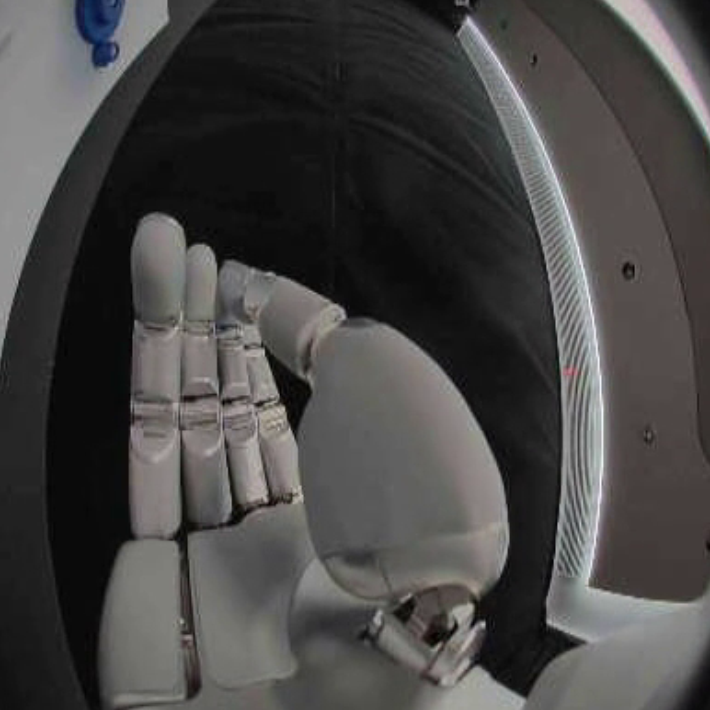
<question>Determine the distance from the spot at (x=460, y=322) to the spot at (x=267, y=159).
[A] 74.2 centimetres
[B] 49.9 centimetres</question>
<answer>[A]</answer>
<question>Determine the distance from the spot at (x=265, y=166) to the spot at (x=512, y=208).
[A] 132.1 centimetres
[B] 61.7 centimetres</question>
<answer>[A]</answer>
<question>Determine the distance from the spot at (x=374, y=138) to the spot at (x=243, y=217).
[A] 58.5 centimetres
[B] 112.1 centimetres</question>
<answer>[A]</answer>
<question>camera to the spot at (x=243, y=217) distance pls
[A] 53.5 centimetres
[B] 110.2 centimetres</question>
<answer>[A]</answer>
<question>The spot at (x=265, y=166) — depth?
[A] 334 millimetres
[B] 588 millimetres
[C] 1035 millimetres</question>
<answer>[B]</answer>
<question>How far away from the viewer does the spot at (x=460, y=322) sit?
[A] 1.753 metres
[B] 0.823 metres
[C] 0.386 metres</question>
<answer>[B]</answer>
